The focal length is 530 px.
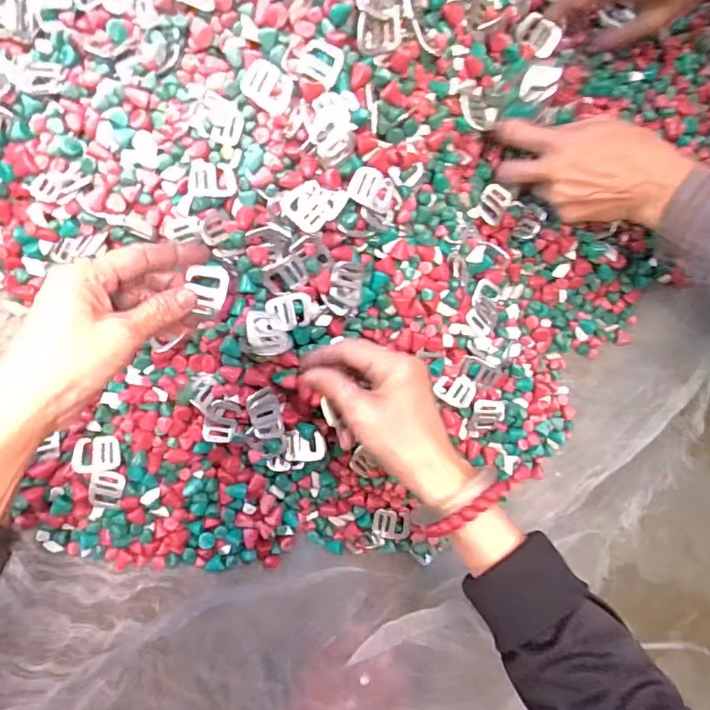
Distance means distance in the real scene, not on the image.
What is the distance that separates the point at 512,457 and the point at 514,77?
33.5 cm

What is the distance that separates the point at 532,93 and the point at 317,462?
356mm

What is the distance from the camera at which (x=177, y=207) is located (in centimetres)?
39.1

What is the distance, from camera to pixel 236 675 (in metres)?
0.425

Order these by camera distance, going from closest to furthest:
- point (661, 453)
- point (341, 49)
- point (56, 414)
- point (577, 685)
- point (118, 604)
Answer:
point (56, 414) → point (577, 685) → point (341, 49) → point (118, 604) → point (661, 453)

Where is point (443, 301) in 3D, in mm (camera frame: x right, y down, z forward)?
(74, -44, 443)

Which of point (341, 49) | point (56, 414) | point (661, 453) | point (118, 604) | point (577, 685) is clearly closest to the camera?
point (56, 414)

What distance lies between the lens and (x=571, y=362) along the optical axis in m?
0.507

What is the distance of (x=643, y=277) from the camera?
1.600 ft

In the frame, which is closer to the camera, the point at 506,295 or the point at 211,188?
the point at 211,188

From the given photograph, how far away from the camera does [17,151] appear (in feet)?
1.241

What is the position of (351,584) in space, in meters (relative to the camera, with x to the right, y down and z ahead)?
(-0.003, 0.190, 0.440)

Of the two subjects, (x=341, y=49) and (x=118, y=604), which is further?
(x=118, y=604)

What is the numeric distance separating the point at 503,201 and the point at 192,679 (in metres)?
0.470

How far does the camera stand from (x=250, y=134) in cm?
38.8

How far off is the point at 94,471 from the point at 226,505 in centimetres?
10.4

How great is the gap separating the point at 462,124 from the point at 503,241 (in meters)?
0.106

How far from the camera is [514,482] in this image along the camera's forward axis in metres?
0.489

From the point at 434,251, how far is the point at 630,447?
10.59 inches

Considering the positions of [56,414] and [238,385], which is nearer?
[56,414]

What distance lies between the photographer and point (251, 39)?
379 millimetres

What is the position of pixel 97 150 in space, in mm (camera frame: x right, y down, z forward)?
(-186, -148, 383)

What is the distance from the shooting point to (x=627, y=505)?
46.7 centimetres
